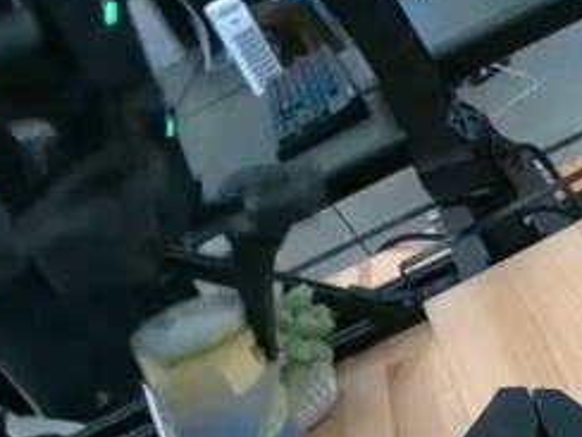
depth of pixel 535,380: 39.5 cm
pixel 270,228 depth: 39.8 cm
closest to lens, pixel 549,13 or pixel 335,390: pixel 335,390
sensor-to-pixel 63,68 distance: 38.2 cm
